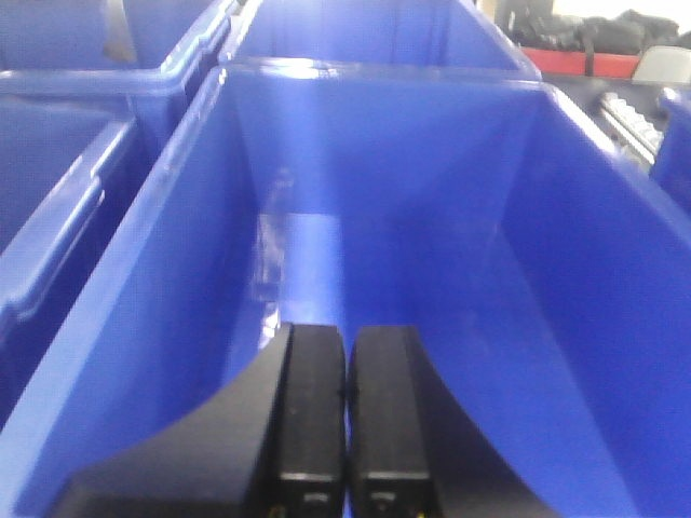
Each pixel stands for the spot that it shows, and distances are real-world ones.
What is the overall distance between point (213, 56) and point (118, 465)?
0.55 m

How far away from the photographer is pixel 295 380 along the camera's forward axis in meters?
0.10

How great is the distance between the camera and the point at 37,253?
0.939 ft

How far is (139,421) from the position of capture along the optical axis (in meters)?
0.29

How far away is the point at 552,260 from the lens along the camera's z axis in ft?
1.63

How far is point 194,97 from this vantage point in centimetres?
47.0

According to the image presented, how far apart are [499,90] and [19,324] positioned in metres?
0.47

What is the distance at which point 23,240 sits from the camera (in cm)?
29.4

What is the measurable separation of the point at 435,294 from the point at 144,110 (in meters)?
0.31

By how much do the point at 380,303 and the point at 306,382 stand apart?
1.353ft

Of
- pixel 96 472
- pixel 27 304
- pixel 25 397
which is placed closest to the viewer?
pixel 96 472

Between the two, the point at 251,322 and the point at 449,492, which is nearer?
the point at 449,492

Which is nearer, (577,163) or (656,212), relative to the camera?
(656,212)

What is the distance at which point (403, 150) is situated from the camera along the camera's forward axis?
0.58m

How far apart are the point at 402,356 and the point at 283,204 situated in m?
0.52

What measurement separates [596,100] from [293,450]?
1.12 metres

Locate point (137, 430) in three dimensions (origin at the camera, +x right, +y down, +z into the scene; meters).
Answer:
(-0.104, 0.104, 0.288)

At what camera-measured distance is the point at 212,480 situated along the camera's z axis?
0.204 ft

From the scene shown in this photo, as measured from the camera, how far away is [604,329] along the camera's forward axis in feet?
1.34

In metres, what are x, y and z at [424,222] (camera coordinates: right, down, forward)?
(0.107, -0.014, 0.624)

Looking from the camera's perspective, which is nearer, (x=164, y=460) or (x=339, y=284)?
(x=164, y=460)

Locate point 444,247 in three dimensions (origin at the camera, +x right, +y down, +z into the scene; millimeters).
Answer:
(122, 14, 587)

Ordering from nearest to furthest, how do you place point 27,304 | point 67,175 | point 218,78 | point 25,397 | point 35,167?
point 25,397, point 27,304, point 67,175, point 35,167, point 218,78
